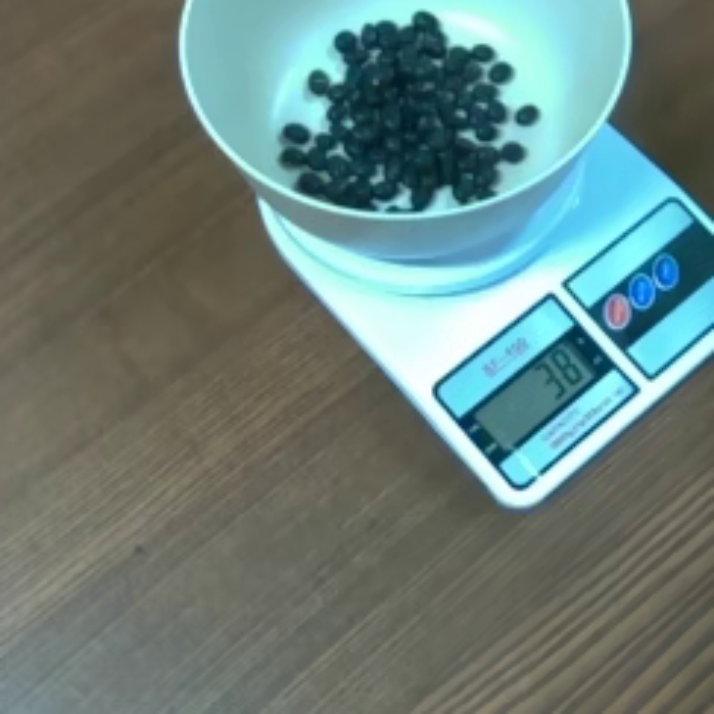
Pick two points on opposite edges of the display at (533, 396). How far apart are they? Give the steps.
Real size ≈ 5.1 cm
Edges: (491, 433), (582, 354)
Size in pixels = √((582 − 491)² + (433 − 354)²) = 121 px
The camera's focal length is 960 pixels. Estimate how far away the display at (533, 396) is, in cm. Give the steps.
Distance = focal length × real size ÷ size in pixels = 960 × 5.1 ÷ 121 = 40.5 cm
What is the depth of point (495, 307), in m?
0.399
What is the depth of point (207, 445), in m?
0.405
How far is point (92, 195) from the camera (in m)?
0.448
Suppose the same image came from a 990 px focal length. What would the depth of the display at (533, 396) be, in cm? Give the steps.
Distance = focal length × real size ÷ size in pixels = 990 × 5.1 ÷ 121 = 41.7 cm
